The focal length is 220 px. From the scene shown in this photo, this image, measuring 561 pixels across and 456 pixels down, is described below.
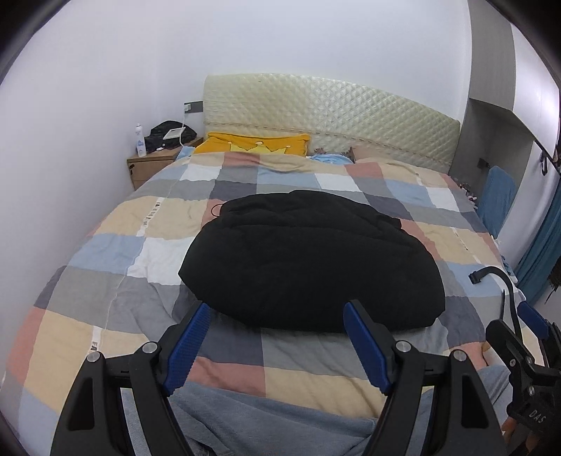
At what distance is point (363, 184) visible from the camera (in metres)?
0.90

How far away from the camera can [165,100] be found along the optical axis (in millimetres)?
1185

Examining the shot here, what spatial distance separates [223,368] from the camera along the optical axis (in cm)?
30.9

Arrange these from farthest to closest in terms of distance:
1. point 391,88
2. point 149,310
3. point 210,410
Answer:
point 391,88
point 149,310
point 210,410

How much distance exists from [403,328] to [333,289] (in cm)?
18.7

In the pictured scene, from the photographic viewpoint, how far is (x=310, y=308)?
317 mm

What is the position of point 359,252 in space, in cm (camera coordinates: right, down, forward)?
(14.0, 1.3, 35.0)

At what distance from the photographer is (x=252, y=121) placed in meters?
1.17

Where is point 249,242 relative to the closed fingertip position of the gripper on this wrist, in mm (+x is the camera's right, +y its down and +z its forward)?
(-46, -38, 221)

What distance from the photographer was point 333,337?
0.37 meters

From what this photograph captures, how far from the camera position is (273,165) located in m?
0.96

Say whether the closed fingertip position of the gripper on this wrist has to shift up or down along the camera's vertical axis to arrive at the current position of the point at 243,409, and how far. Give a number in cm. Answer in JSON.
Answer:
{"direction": "down", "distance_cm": 20.5}

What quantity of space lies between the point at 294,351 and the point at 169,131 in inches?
61.86

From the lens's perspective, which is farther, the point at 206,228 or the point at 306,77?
the point at 306,77

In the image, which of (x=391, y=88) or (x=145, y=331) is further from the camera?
(x=391, y=88)

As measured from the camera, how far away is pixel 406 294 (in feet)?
1.11

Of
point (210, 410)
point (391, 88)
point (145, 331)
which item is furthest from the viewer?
point (391, 88)

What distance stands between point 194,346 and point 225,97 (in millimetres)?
1415

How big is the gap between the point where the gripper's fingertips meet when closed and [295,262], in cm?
20.5

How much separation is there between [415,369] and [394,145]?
4.663 ft

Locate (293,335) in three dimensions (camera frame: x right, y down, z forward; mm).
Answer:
(29, 167, 374)

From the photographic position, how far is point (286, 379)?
0.31 meters

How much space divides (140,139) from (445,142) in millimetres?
1978

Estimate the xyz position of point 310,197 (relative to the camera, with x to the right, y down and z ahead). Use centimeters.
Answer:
(7.2, -10.6, 46.7)

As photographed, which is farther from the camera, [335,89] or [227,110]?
[227,110]

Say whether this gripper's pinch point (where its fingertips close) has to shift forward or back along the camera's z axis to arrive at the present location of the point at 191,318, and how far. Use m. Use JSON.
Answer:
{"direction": "back", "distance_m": 0.038}

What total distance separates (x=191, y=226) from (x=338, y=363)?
0.52 m
